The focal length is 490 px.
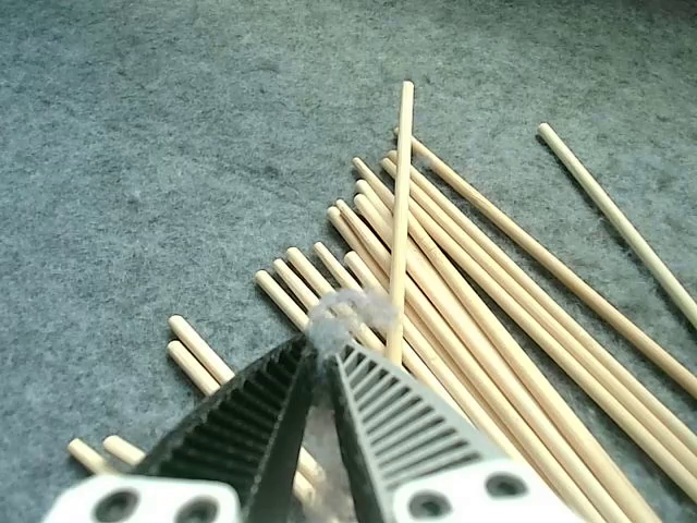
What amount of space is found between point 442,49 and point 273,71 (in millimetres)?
91

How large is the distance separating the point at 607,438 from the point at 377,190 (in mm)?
126

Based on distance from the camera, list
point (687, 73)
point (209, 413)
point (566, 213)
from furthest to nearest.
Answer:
point (687, 73), point (566, 213), point (209, 413)

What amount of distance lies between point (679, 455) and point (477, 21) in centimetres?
23.3

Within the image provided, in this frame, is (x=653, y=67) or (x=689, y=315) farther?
(x=653, y=67)

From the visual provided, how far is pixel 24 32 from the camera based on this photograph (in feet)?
0.87

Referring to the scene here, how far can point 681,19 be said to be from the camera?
0.933 ft

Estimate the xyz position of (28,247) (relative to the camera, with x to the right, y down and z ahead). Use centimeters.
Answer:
(-13.0, -0.6, 20.1)

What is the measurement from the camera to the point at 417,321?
0.18 metres

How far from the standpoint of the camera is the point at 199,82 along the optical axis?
0.25 m

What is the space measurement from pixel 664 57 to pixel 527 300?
18.2 cm

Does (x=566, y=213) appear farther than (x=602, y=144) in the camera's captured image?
No

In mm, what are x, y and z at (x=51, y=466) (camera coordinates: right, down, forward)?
(-97, 67, 161)

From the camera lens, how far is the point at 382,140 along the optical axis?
0.23 metres

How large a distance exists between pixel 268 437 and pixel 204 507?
22mm

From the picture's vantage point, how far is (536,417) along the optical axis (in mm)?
163

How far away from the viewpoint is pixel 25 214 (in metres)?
0.21

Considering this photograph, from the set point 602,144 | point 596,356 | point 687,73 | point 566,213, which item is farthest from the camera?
point 687,73

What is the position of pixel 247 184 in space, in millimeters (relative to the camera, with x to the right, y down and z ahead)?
(-44, -34, 218)

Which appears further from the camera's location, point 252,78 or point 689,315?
point 252,78

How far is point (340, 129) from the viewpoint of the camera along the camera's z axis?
0.772 ft

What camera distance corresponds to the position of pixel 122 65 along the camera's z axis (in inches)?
10.03

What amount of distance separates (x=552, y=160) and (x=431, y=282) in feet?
0.30
